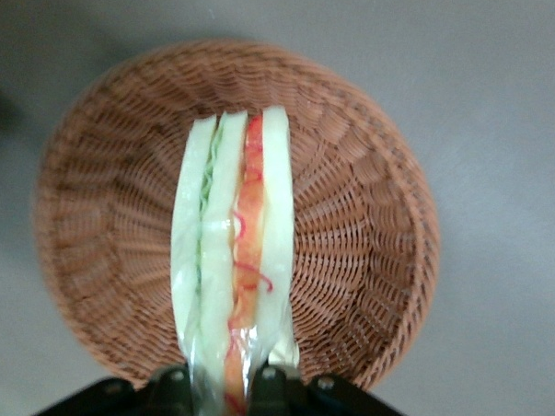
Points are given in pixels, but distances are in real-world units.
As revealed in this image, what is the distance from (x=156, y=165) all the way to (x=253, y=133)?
17.5cm

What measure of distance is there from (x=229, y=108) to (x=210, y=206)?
0.160m

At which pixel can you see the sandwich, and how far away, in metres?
(233,259), 0.117 metres

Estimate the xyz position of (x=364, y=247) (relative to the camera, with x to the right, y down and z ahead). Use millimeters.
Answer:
(68, 31, 281)

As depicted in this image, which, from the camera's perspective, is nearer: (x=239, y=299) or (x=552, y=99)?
(x=239, y=299)

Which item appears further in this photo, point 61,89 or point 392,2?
point 61,89

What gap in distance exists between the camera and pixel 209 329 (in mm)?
112

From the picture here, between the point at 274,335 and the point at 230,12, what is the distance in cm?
23.8

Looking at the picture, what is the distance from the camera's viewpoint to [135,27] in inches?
10.69

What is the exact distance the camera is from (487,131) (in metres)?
0.261

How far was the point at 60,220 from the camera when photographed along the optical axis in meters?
0.272

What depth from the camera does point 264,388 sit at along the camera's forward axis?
100 mm

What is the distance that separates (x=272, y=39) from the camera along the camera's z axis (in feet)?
0.859

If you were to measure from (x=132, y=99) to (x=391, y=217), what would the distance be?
196mm

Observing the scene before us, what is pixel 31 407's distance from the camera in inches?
15.59

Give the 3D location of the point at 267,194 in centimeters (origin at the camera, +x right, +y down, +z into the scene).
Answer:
(-0.4, -0.5, 12.5)

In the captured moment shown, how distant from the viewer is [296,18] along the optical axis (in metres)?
0.256
